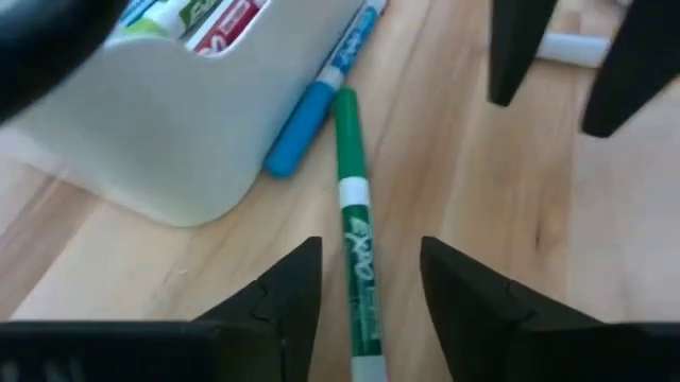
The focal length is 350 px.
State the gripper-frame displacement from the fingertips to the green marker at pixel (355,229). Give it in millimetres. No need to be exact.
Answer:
left by 6 millimetres, up by 2 millimetres and forward by 13 millimetres
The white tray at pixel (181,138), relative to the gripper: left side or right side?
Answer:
left
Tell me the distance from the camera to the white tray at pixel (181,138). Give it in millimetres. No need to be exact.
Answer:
93 millimetres
